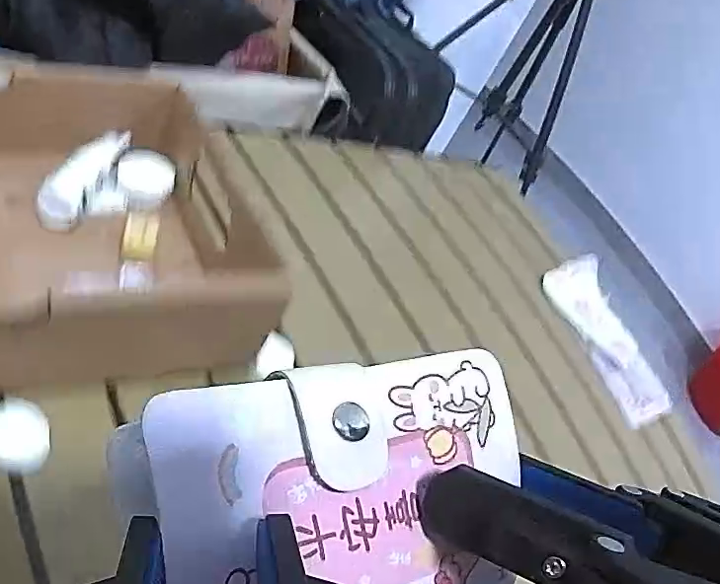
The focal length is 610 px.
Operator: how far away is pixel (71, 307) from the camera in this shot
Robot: 9.1 in
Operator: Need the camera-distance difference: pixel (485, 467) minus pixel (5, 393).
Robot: -3.6 in
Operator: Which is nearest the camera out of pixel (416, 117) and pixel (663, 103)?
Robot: pixel (416, 117)
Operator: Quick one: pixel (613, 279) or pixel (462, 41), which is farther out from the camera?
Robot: pixel (613, 279)
